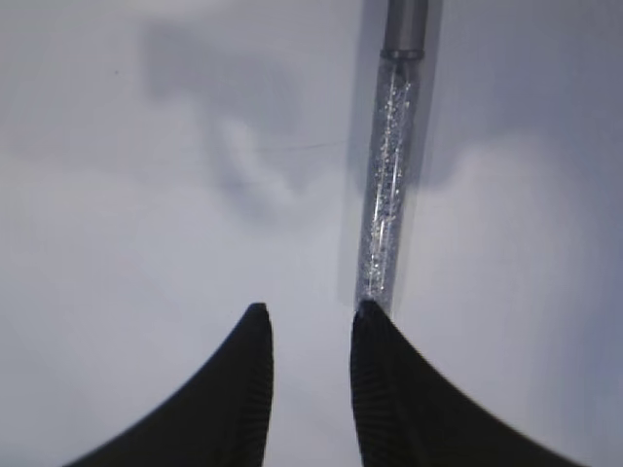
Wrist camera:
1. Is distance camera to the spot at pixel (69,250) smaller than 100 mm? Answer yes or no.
no
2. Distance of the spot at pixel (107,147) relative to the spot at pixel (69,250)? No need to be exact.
53 mm
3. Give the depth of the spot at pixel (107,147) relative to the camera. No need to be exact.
190 mm
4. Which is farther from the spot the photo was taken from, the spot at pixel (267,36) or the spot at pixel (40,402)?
the spot at pixel (40,402)
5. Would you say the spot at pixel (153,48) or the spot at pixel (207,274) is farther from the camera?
the spot at pixel (207,274)
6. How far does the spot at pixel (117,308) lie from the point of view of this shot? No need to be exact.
216 mm
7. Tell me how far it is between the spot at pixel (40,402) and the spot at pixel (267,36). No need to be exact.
214 mm
